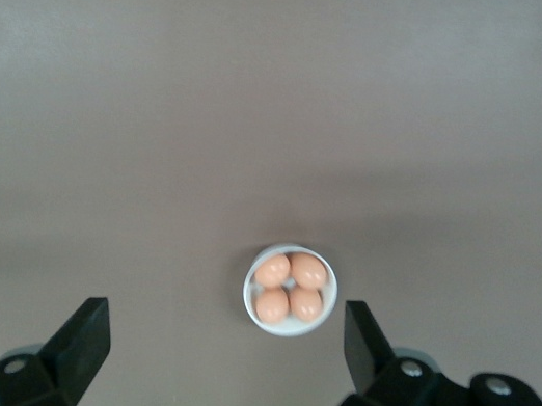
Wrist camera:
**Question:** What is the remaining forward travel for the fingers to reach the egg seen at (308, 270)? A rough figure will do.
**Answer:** 321 millimetres

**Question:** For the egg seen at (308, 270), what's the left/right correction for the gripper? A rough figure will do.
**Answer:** right 78 millimetres

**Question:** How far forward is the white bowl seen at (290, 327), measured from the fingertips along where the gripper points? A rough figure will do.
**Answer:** 328 millimetres

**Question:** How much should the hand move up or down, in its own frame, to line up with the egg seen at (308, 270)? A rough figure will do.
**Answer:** down 112 millimetres

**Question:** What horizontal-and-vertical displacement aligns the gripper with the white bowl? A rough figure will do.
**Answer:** right 57 millimetres and down 191 millimetres

